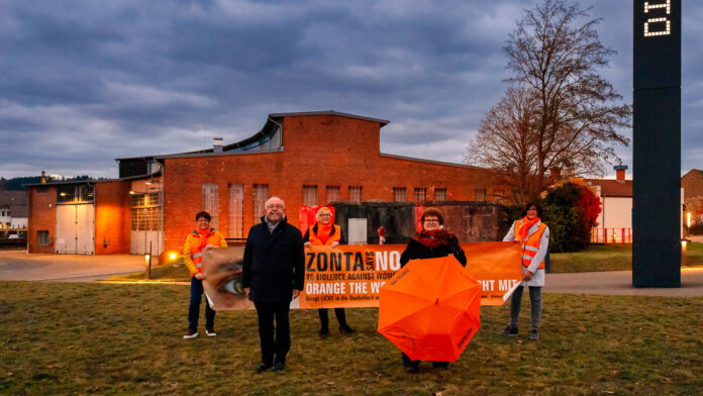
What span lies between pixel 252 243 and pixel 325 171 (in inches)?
998

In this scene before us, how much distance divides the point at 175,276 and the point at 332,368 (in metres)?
16.7

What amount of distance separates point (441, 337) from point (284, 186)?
2611cm

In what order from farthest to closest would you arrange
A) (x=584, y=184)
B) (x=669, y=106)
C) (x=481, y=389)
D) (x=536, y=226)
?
(x=584, y=184) > (x=669, y=106) > (x=536, y=226) > (x=481, y=389)

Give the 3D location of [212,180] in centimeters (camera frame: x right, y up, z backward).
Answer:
(-777, 99, -2961)

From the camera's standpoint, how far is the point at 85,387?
564 cm

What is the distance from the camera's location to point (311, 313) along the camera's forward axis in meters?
10.0

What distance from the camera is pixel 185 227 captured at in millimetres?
29094

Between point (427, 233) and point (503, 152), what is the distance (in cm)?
2749

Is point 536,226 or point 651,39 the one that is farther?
point 651,39

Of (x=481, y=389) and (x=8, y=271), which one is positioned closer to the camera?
(x=481, y=389)

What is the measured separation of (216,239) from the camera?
828cm

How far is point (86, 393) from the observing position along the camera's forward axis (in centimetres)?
543

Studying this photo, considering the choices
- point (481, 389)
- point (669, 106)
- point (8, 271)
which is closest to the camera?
point (481, 389)

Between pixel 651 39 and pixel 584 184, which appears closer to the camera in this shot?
pixel 651 39

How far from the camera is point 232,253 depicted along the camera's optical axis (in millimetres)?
8234

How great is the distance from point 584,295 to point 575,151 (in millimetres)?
21237

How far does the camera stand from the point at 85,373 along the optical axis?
616 centimetres

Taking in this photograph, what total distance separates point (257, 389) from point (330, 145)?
1047 inches

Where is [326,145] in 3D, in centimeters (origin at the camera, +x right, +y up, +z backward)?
(-147, 310, -3150)

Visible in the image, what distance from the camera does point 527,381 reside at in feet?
18.4

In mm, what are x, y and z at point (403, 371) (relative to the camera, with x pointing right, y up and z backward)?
(589, -1961, -5988)

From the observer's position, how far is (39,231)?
41.7 m
